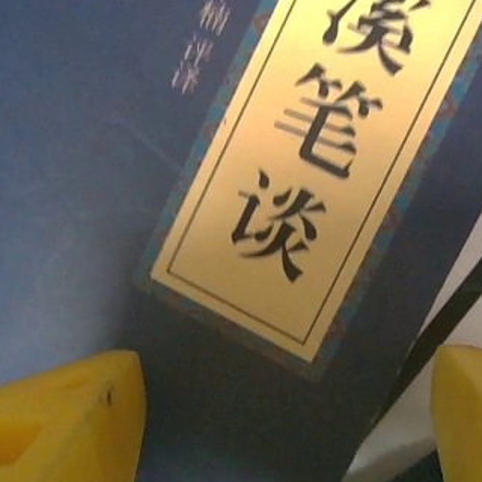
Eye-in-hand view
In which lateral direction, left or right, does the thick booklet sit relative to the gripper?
Left
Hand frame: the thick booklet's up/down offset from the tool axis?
4.1cm up
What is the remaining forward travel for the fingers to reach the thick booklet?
2.7cm
